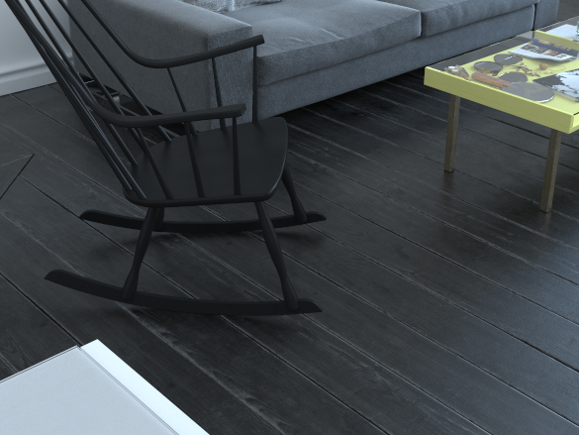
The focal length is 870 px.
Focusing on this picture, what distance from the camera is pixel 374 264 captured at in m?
2.67

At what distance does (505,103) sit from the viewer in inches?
112

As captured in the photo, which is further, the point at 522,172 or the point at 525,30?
the point at 525,30

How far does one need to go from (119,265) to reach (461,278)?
3.38ft

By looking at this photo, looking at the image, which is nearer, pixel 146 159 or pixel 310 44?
pixel 146 159

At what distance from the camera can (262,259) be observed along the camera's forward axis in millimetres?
2697

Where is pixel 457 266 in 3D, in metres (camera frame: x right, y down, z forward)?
(0.51, 0.15, 2.65)

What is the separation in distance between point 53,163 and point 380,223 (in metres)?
1.27

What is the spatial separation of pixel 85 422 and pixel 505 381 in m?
8.57

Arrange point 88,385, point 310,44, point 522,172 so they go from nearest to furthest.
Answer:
1. point 522,172
2. point 310,44
3. point 88,385

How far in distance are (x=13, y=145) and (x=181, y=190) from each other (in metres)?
1.39

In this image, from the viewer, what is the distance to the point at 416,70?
4218mm

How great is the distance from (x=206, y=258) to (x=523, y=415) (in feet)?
3.55

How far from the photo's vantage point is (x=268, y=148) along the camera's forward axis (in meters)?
2.47

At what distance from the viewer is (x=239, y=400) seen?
2136 mm

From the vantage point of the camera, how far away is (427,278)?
2.59 metres

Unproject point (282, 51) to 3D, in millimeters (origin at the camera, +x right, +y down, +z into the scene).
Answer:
(-27, -648, 3368)

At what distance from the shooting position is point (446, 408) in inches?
82.6

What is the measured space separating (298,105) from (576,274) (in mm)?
1413

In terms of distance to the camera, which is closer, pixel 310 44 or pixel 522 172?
pixel 522 172

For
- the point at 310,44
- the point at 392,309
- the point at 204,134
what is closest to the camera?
the point at 392,309

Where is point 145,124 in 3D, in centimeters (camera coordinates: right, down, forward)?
(-35, -23, 216)

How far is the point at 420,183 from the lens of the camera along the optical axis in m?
3.14
